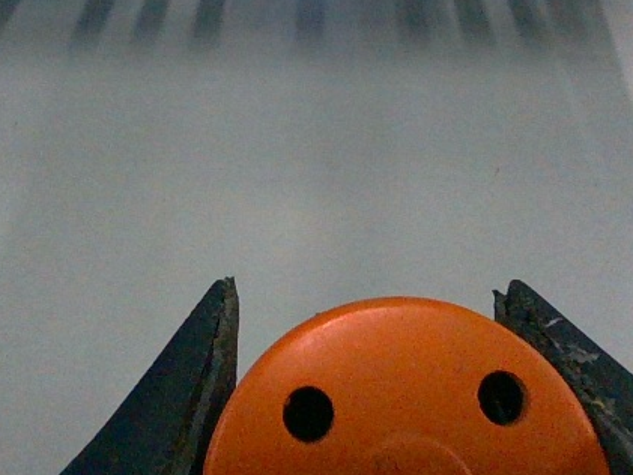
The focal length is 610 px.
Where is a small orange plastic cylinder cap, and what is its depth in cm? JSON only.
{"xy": [388, 397], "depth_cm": 6.9}
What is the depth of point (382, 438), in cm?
6.7
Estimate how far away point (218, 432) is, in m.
0.069
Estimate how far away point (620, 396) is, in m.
0.070
